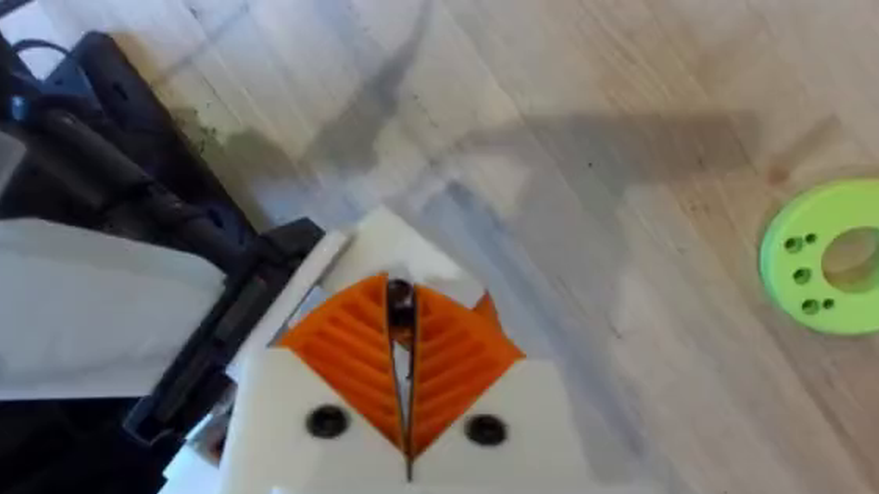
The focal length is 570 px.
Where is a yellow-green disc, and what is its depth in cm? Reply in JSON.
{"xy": [843, 206], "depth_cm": 31.5}
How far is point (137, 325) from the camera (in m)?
0.189
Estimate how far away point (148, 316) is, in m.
0.190
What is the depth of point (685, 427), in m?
0.382
